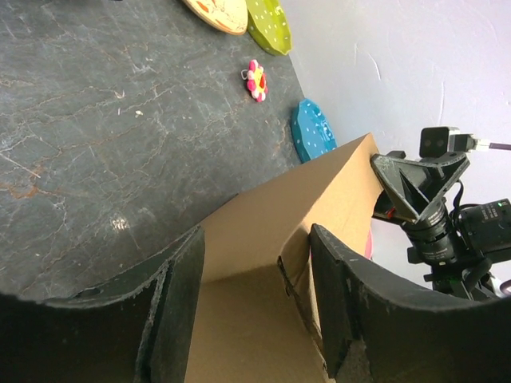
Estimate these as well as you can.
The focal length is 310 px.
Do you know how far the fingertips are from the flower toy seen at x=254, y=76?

about 0.414 meters

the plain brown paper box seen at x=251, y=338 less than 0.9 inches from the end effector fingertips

no

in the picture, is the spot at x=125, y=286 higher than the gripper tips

no

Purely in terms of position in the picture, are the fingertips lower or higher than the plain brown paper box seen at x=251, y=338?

higher

